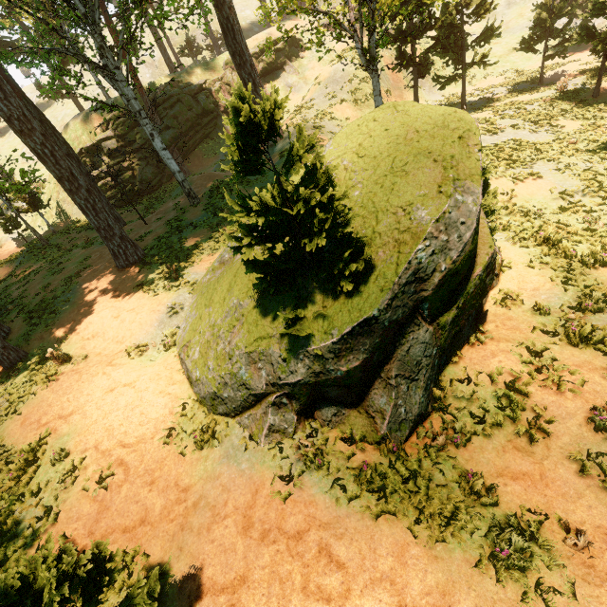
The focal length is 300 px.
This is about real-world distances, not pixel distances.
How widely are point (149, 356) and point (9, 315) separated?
37.1 feet

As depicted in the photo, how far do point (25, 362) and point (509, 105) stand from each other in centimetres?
3039

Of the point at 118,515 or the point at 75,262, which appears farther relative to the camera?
the point at 75,262

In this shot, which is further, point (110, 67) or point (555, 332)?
point (110, 67)

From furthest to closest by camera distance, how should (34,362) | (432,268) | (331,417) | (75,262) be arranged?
(75,262)
(34,362)
(331,417)
(432,268)

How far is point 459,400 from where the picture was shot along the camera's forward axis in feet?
23.2

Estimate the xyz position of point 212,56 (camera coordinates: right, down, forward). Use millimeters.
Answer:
(-14885, -40601, 49875)

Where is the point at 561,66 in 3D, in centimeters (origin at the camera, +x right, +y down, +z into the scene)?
(2062, -1888, 2422)

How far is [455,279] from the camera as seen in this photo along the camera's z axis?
6.12m

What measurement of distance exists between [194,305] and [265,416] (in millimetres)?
5035

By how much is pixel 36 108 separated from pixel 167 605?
26.2m

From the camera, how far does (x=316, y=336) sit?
6262 millimetres

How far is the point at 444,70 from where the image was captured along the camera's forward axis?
29156 millimetres

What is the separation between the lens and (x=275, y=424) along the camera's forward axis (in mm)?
7203

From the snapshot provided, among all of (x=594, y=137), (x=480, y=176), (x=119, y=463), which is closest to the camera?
(x=480, y=176)

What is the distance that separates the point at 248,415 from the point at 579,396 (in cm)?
724

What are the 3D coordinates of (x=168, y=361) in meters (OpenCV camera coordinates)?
(-4.63, 2.00, 10.41)

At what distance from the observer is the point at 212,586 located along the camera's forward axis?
18.2 feet

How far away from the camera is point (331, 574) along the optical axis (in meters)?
5.25

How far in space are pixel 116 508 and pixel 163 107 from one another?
109 feet

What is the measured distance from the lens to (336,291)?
6453 mm

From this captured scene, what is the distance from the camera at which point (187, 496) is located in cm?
706

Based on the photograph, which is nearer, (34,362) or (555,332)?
(555,332)
